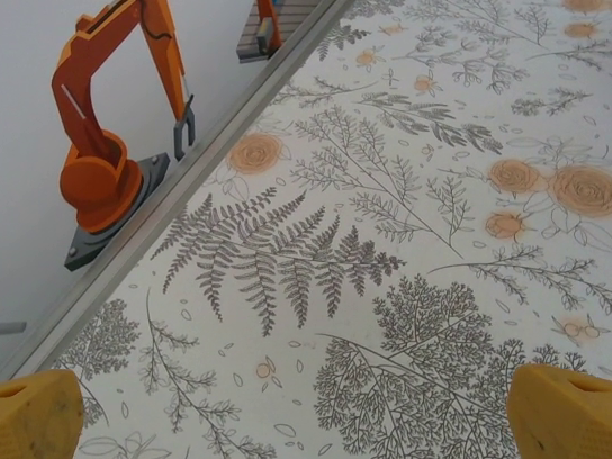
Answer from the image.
> Under 57 cm from the camera, point (568, 342)?
Yep
> From the camera's point of view, is point (20, 424) or point (10, 52) farther away? Tell me briefly.
For point (10, 52) versus point (20, 424), the deeper object is point (10, 52).
> How far from the camera would you say point (248, 221) is? Tell me briefly.
Point (248, 221) appears at a camera distance of 29.5 cm.
> Is point (407, 100) or point (168, 312) the nearer one? Tell me briefly.
In the depth comparison of point (407, 100) and point (168, 312), the closer one is point (168, 312).
> So how far away from us is point (595, 272) in this picture? Tell me briefly.
The z-distance from the camera to point (595, 272) is 24.5 cm.
